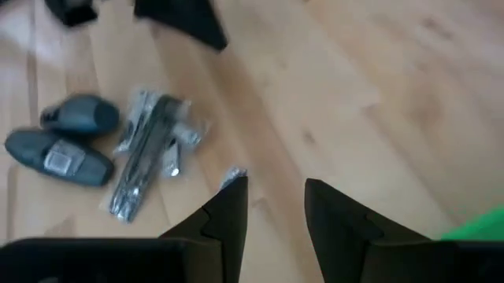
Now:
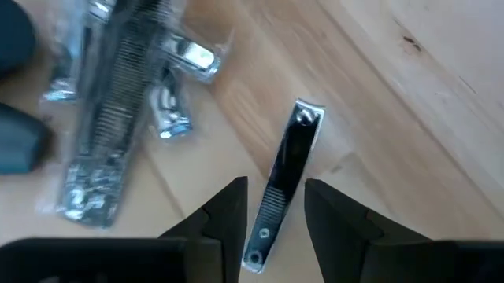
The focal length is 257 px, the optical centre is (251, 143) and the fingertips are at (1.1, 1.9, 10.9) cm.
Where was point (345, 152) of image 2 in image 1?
[259, 196]
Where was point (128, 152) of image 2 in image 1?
[147, 182]
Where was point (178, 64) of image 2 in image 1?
[179, 138]
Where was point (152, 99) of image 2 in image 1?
[164, 155]
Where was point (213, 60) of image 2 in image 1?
[196, 138]
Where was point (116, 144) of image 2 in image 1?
[142, 176]
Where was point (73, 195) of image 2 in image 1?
[116, 201]
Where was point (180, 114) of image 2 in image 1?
[175, 165]
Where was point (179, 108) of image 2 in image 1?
[175, 161]
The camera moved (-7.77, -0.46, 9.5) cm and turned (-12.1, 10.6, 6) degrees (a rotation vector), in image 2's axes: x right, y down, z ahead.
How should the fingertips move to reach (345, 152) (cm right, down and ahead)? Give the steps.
Match in image 1: (259, 196)
Lens distortion: small
Corrected for the turn = (259, 196) rotated by (12.1, -10.6, -6) degrees = (214, 143)
Disparity in x = 214 - 345 = -131 px
Pixels from centre = 214 - 251 = -37 px
Depth = (focal length · move right - pixels from centre · move ahead) / disparity = (257 · (-7.77) - (-37) · 9.5) / (-131) = (-1996.89 - (-351.5)) / (-131) = -1645.39 / (-131) = 12.6 cm
Right of the camera = (x - centre x) · depth / focal length = (345 - 251) · 12.6 / 257 = 4.6 cm
Down from the camera = (y - centre y) · depth / focal length = (152 - 143) · 12.6 / 257 = 0.4 cm
Offset = (right, down, depth) - fingertips = (4.6, 0.4, 12.6) - (1.1, 1.9, 10.9) = (3.5, -1.5, 1.7) cm
Between the fingers? no
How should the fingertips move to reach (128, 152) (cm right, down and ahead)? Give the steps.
Match in image 1: (147, 182)
Lens distortion: small
Corrected for the turn = (147, 182) rotated by (12.1, -10.6, -6) degrees = (91, 143)
Disparity in x = 91 - 128 = -37 px
Pixels from centre = 91 - 251 = -160 px
Depth = (focal length · move right - pixels from centre · move ahead) / disparity = (257 · (-7.77) - (-160) · 9.5) / (-37) = (-1996.89 - (-1520)) / (-37) = -476.89 / (-37) = 12.9 cm
Right of the camera = (x - centre x) · depth / focal length = (128 - 251) · 12.9 / 257 = -6.2 cm
Down from the camera = (y - centre y) · depth / focal length = (152 - 143) · 12.9 / 257 = 0.5 cm
Offset = (right, down, depth) - fingertips = (-6.2, 0.5, 12.9) - (1.1, 1.9, 10.9) = (-7.3, -1.4, 2.0) cm
Between the fingers? no
